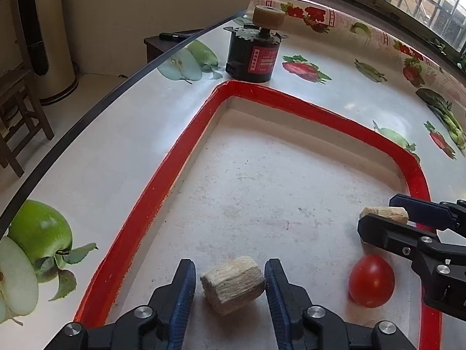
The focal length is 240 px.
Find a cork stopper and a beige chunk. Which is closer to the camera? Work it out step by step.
Cork stopper: at (268, 18), depth ≈ 19.9 cm
Beige chunk: at (231, 285), depth ≈ 11.1 cm
Comparison: 11.1 < 19.9
Closer to the camera: beige chunk
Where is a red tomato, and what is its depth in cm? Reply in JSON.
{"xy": [371, 279], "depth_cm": 11.8}
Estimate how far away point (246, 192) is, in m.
0.17
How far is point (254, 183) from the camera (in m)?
0.18
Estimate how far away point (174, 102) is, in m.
0.21
